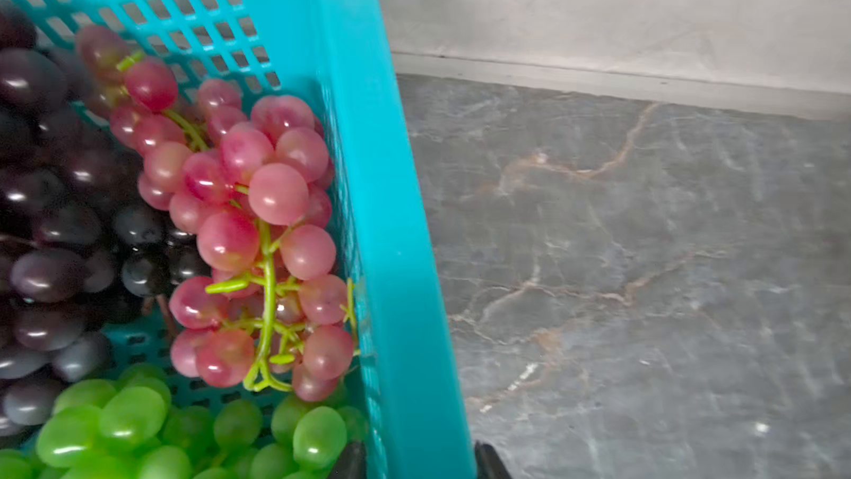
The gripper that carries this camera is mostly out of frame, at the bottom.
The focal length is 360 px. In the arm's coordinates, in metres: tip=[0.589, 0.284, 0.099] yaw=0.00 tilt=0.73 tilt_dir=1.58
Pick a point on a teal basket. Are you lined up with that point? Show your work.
Teal basket: at (262, 13)
Where the gripper would land, going straight down: (424, 459)
Gap right in the picture: about -0.065 m
Gap up in the picture: about 0.148 m
Picture right, in the arm's axes = (cos(yaw), sin(yaw)) = (cos(0.00), sin(0.00)) = (1.000, 0.000)
Picture up, in the arm's axes = (-sin(yaw), cos(yaw)) = (0.000, 1.000)
Move = gap right * picture right + gap up * picture up = -0.065 * (1.000, 0.000) + 0.148 * (0.000, 1.000) = (-0.065, 0.148) m
New position = tip + move = (0.589, 0.284) + (-0.065, 0.148) = (0.524, 0.432) m
Length of the move = sqrt((-0.065)^2 + 0.148^2) = 0.162 m
Lined up (within 0.02 m)? 0.162 >= 0.02, so no
